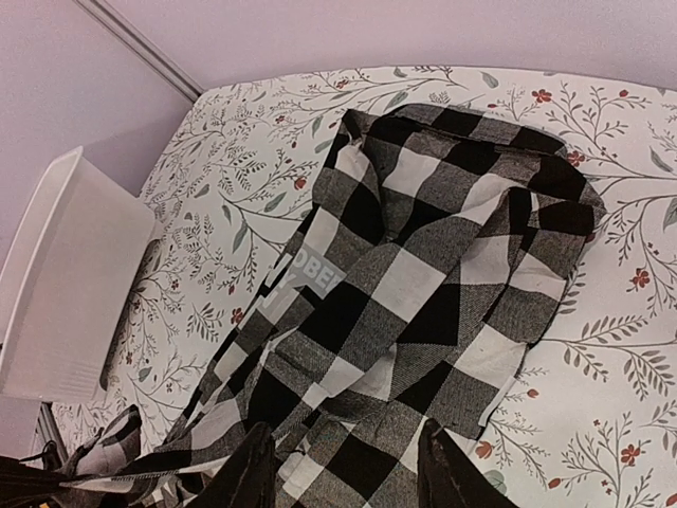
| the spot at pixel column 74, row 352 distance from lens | 36 cm |
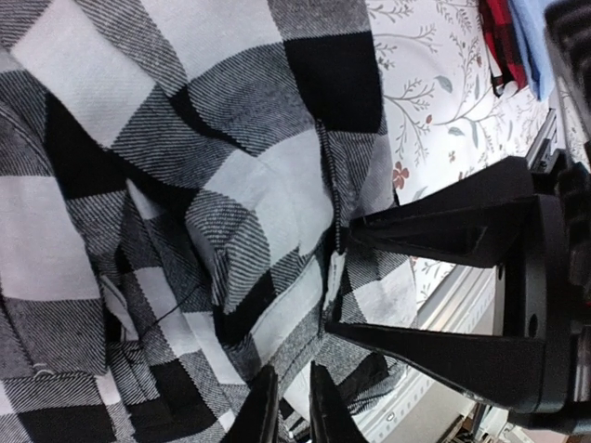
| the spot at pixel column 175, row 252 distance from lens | 10 cm |
